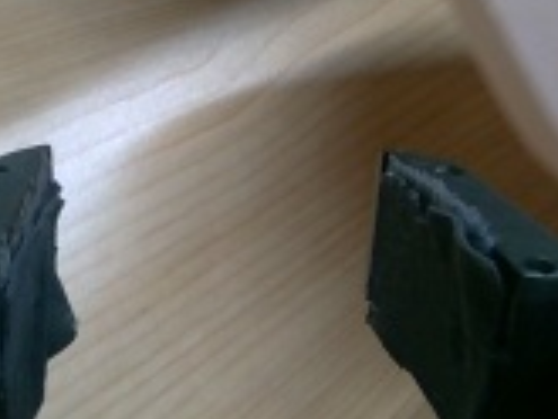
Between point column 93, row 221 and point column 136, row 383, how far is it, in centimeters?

4.3 cm

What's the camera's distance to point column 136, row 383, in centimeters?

18.0 cm

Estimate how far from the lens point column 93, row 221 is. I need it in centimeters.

18.9 cm

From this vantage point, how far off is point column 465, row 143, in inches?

10.9 in

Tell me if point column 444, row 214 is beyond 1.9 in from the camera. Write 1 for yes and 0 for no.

1

